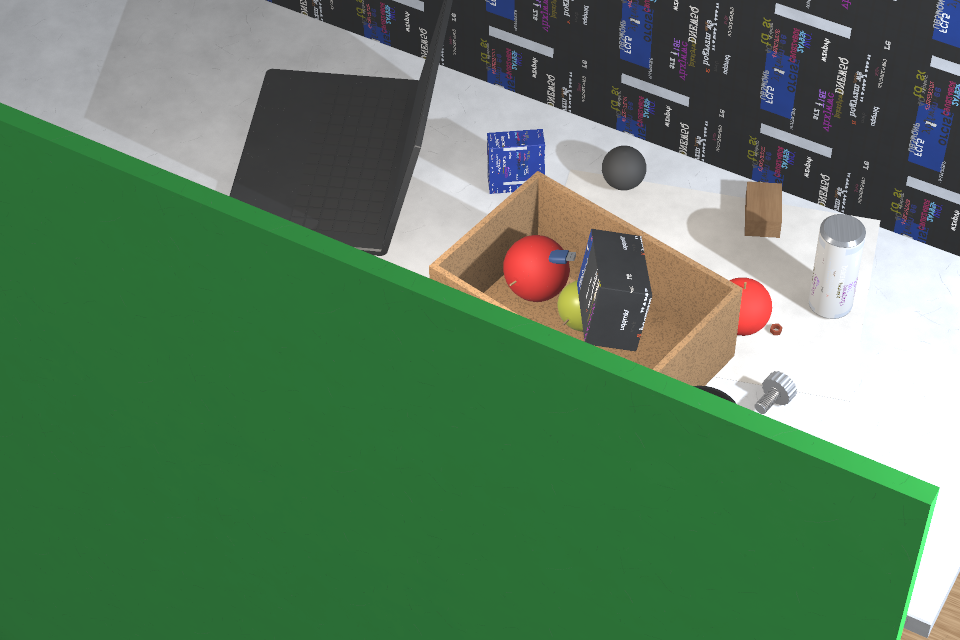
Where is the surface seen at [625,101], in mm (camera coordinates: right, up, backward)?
(217, 326, -3051)

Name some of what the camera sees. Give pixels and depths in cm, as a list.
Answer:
- bolt (776, 391): 235.1 cm
- ball (624, 168): 256.0 cm

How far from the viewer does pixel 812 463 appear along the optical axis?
5.527ft

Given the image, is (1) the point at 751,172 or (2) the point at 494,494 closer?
(2) the point at 494,494

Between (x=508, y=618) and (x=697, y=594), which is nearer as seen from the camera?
(x=697, y=594)

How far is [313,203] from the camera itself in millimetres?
2578

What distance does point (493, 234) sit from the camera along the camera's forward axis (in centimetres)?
243.2

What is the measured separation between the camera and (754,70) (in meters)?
2.876

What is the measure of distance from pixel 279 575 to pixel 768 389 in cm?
60.1

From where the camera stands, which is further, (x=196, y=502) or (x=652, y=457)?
(x=196, y=502)

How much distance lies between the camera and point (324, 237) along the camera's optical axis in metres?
1.848

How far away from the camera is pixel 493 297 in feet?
8.145

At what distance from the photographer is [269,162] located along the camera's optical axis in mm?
2629

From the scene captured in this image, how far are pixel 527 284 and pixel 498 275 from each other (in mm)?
78

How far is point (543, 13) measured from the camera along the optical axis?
3011mm

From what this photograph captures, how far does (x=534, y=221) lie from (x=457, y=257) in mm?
154

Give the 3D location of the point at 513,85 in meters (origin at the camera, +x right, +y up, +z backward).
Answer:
(0.052, 0.361, -3.152)

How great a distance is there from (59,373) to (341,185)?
0.505 meters
